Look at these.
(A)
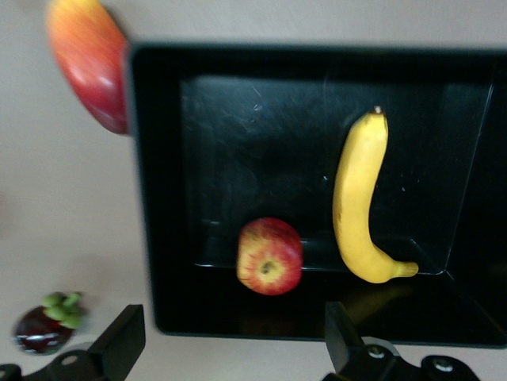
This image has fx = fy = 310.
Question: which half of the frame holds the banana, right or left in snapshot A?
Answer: Right.

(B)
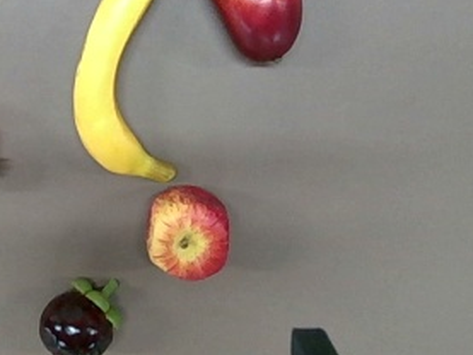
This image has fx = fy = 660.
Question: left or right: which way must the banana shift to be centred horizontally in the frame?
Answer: Right.

